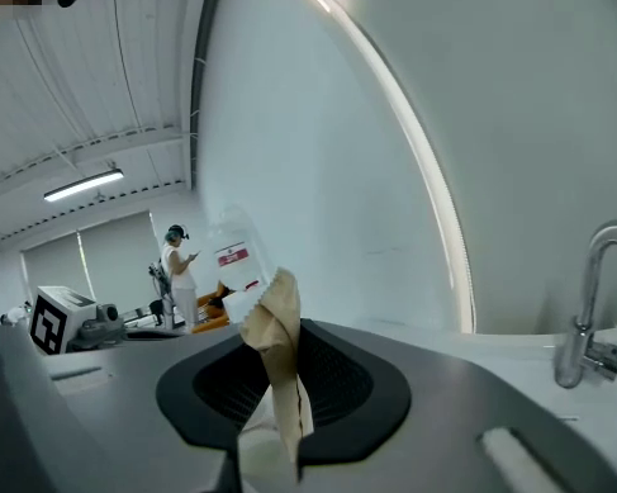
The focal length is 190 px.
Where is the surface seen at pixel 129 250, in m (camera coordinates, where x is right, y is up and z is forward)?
(-3.702, -0.174, 3.026)

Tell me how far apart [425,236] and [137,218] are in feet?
15.644

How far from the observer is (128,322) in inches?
113.27

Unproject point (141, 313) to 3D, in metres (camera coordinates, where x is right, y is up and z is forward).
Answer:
(-3.476, -1.527, 3.106)

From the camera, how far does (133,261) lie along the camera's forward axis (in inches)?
120.62

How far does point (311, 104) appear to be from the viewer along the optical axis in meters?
0.443

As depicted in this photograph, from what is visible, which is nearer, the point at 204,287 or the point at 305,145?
the point at 305,145

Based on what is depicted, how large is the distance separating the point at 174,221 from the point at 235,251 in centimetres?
337.8

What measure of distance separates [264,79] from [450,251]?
840 millimetres

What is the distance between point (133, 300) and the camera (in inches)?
119.39

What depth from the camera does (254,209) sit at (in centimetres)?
103.7

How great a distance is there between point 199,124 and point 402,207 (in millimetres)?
2397

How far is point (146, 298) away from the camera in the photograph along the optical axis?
3190 mm

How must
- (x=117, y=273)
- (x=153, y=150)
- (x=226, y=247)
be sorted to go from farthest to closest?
(x=117, y=273)
(x=153, y=150)
(x=226, y=247)

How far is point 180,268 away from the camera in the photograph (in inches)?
75.05

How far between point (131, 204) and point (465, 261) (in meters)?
4.897

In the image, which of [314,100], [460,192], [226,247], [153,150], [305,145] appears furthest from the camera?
[153,150]

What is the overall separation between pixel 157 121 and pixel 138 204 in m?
2.409

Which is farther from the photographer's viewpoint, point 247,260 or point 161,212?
point 161,212

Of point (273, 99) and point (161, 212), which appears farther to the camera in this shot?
point (161, 212)

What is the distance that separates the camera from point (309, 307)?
85.9 centimetres

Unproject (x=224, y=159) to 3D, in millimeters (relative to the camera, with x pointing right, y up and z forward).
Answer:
(-621, 649, 1247)

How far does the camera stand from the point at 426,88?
13.05 inches
